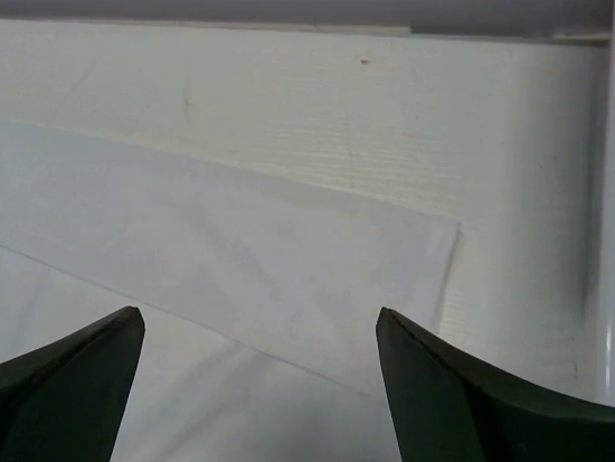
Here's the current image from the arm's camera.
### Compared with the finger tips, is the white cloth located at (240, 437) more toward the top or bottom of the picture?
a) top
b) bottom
b) bottom

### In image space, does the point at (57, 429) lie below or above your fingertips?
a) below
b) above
a) below

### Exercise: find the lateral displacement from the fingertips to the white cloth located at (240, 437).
17 millimetres left

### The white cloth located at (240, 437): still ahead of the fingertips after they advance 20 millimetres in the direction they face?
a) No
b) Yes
a) No

